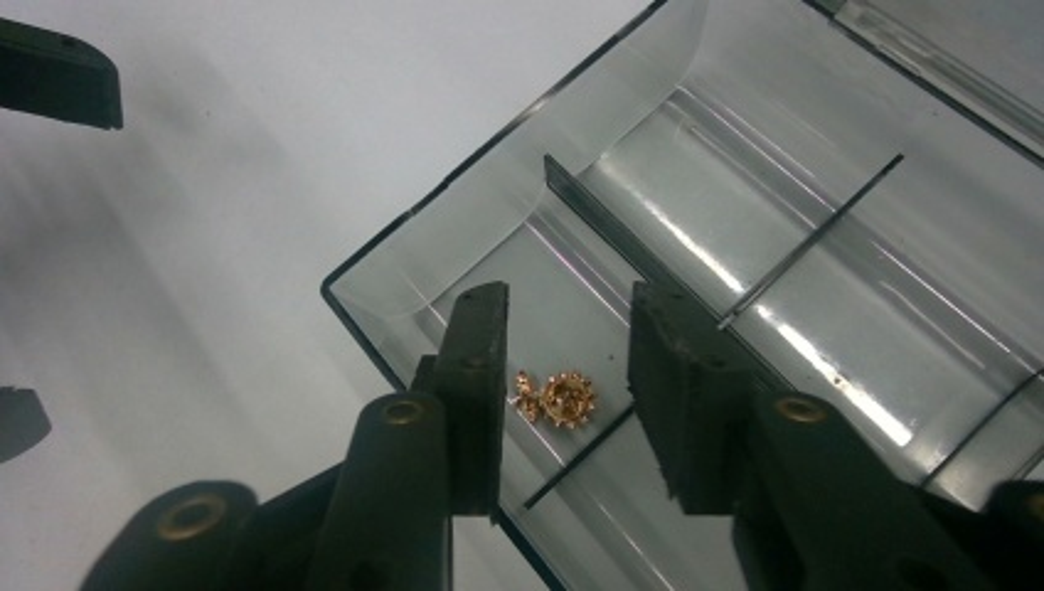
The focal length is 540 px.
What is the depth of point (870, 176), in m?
0.15
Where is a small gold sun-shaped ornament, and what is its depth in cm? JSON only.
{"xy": [560, 400], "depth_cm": 13.9}
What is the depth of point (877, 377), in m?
0.13
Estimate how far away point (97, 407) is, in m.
0.16
